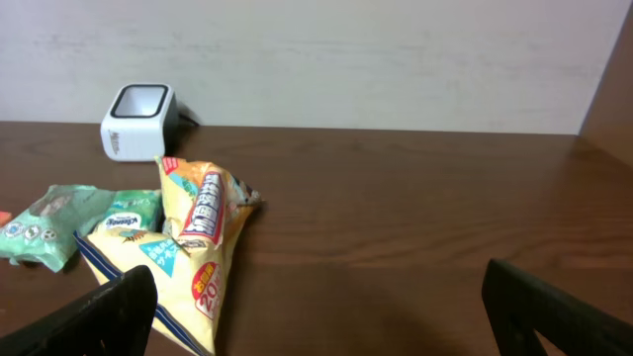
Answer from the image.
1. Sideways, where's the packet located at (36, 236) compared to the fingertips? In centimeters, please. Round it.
25 centimeters left
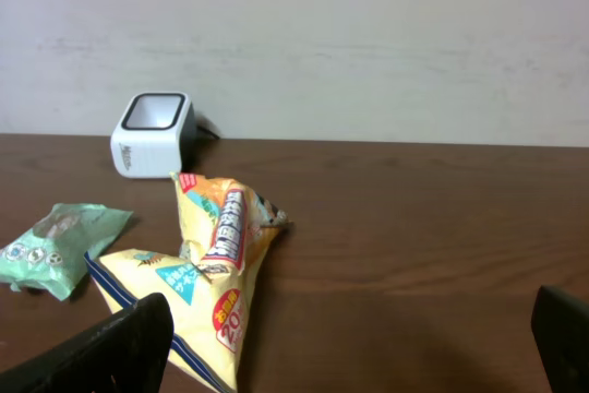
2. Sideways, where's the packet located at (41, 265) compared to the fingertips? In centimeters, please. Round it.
25 centimeters left
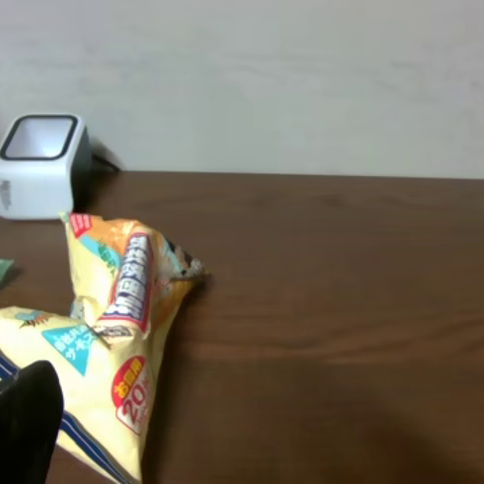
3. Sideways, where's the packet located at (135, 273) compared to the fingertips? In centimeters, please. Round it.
9 centimeters left
